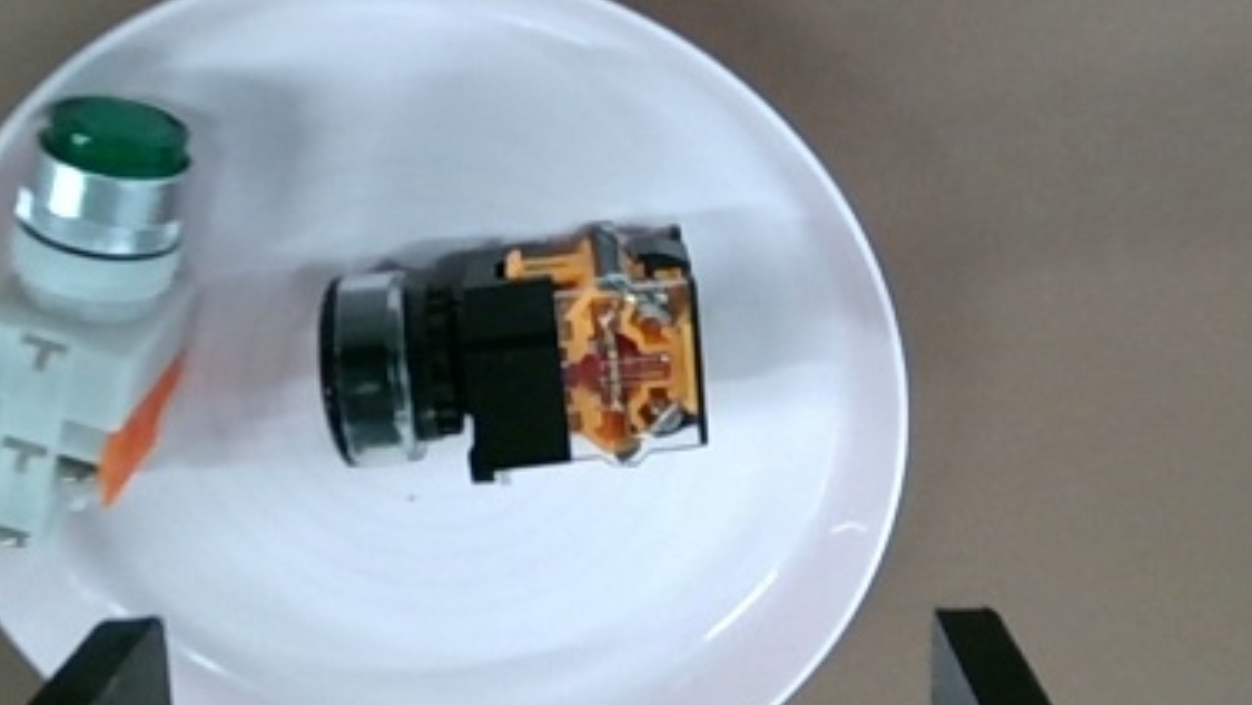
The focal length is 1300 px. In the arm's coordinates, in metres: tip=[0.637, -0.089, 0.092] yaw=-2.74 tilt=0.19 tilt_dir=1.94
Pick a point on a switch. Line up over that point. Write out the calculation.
Switch: at (522, 355)
Spot straight below the gripper: (572, 384)
Gap right in the picture: about -0.008 m
Gap up in the picture: about 0.006 m
Picture right, in the arm's axes = (cos(yaw), sin(yaw)) = (cos(-2.74), sin(-2.74)) = (-0.920, -0.391)
Picture up, in the arm's axes = (-sin(yaw), cos(yaw)) = (0.391, -0.920)
Move = gap right * picture right + gap up * picture up = -0.008 * (-0.920, -0.391) + 0.006 * (0.391, -0.920) = (0.010, -0.002) m
New position = tip + move = (0.637, -0.089) + (0.010, -0.002) = (0.647, -0.091) m
Length of the move = sqrt(0.010^2 + (-0.002)^2) = 0.010 m
Lined up before moving (within 0.02 m)? 0.010 < 0.02, so yes
